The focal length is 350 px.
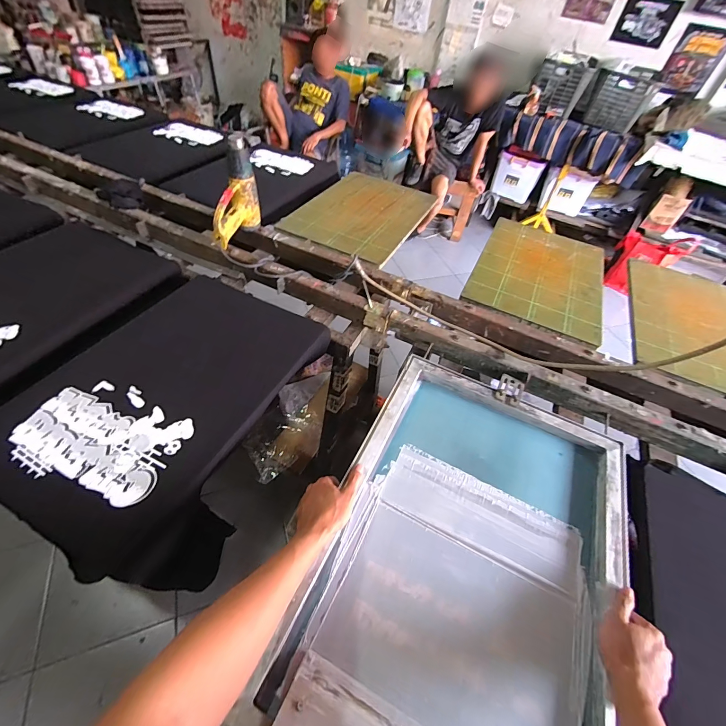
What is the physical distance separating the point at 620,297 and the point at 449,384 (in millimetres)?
1461

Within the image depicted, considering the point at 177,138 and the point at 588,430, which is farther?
the point at 177,138

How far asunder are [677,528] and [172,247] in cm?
165.3

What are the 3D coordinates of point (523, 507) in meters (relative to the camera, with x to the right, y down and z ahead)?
(0.293, 0.263, 0.636)

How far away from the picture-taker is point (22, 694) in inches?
43.78

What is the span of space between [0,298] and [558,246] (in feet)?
5.786

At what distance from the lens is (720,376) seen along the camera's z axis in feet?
3.050

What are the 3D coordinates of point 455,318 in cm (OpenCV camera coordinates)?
(25.6, -12.4, 96.7)

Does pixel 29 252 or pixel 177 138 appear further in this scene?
pixel 177 138

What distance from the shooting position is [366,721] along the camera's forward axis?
41.8 cm

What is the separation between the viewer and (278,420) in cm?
145.7

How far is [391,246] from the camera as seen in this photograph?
3.983 feet

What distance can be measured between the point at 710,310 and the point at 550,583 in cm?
121.2

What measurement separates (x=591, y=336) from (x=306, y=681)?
1.044 metres

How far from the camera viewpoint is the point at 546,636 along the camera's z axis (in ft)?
1.692

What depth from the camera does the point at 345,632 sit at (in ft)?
1.606

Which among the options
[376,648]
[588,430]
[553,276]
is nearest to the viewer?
[376,648]

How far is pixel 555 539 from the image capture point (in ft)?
1.975

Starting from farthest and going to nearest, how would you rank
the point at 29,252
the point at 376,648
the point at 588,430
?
the point at 29,252 > the point at 588,430 > the point at 376,648

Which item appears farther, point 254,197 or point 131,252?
point 254,197

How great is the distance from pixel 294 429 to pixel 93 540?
0.878 meters

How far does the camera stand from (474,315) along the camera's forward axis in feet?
3.077

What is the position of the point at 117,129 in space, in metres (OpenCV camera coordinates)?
(-1.323, -1.257, 1.878)
